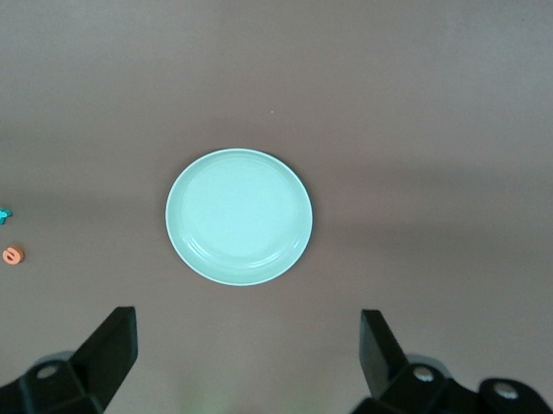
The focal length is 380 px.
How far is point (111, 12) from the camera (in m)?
0.470
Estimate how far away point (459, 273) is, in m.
0.559
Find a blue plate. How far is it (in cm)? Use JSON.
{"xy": [238, 211], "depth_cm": 53.6}
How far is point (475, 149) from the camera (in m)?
0.509
